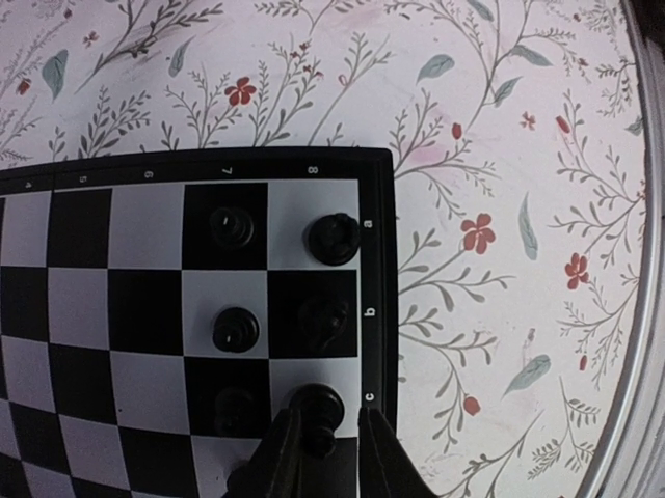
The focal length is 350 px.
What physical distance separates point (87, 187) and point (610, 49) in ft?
1.06

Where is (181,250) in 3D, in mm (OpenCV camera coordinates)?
(-54, 2, 121)

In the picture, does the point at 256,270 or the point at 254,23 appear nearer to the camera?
the point at 256,270

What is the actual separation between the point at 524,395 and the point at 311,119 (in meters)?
0.16

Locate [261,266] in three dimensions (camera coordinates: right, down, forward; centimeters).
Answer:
(-2.4, 0.8, 12.2)

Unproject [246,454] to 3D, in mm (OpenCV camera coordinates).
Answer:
(-31, 79, 115)

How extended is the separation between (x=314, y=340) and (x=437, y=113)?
0.373ft

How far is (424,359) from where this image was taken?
0.14 metres

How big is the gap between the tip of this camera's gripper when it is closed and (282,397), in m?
0.03

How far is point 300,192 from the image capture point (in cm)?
12.6

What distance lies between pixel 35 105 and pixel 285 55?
0.458ft

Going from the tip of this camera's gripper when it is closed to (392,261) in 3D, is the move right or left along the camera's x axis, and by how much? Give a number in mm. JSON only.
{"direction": "right", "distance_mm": 22}

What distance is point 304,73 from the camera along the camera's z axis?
0.15 meters

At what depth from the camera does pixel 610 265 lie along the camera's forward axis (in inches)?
6.02

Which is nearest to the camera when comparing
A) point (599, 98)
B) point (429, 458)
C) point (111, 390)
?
point (111, 390)

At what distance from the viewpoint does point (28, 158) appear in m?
0.13

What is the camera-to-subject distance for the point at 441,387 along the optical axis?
0.458ft

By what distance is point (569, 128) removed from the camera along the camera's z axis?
0.16 meters

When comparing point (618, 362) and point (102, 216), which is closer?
point (102, 216)

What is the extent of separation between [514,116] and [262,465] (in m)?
0.18

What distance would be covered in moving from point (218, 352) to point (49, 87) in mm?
168

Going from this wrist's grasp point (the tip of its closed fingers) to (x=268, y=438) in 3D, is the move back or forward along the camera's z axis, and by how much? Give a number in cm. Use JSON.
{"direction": "back", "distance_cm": 1.8}

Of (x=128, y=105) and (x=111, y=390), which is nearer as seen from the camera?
(x=111, y=390)

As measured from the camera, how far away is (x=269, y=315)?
0.397 feet

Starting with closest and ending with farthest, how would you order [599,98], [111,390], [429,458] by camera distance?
1. [111,390]
2. [429,458]
3. [599,98]

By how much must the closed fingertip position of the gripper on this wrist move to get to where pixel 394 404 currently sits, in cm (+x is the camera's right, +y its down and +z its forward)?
(2.4, 0.9, 2.9)

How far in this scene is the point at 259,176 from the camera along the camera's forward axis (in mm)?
126
